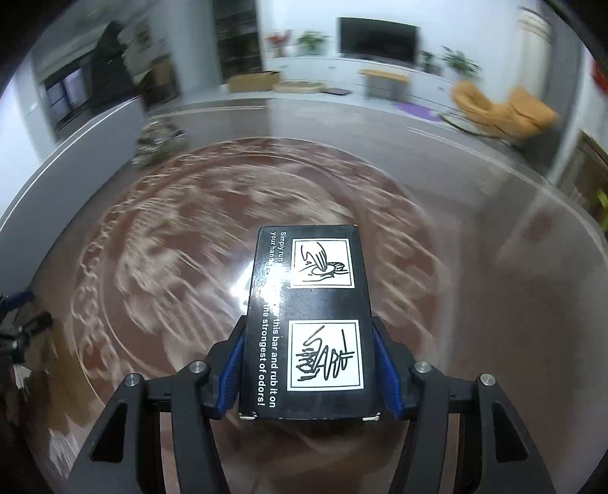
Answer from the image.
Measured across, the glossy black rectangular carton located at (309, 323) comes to 5.9 cm.
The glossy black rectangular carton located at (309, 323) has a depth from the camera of 10.6 cm.
